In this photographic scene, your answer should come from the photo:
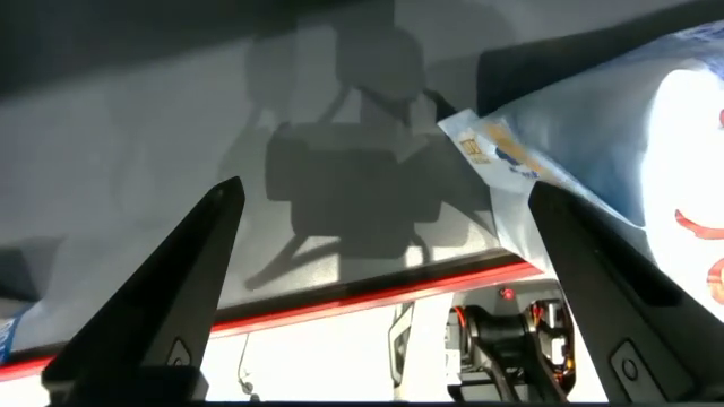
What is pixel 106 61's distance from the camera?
7.48 inches

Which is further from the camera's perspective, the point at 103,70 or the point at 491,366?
the point at 491,366

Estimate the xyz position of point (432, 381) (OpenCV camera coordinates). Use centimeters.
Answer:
(18.0, 44.3, 96.6)

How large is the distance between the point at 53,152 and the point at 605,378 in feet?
0.84

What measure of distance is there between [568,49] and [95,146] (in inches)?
9.71

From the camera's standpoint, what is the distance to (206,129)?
0.19m

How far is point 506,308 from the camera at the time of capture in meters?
0.92

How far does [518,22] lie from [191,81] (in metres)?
0.17

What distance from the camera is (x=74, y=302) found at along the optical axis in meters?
0.20

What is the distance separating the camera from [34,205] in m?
0.20

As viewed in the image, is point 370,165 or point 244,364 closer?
point 370,165

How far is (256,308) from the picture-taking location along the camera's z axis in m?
0.20

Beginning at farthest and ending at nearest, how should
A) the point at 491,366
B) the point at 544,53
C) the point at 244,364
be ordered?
the point at 244,364, the point at 491,366, the point at 544,53

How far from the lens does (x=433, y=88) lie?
18.7 centimetres

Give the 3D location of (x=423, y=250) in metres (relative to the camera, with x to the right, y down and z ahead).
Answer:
(0.032, 0.021, 0.195)

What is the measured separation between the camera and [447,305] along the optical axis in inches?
36.43

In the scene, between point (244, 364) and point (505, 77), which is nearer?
point (505, 77)

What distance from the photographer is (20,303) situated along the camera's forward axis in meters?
0.20

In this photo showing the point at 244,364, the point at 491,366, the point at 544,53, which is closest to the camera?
the point at 544,53

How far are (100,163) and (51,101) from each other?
0.132ft

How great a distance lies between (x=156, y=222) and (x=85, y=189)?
4.2 centimetres

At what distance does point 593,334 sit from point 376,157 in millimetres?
123

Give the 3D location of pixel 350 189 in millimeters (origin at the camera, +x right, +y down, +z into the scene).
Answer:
(-7, -11, 193)
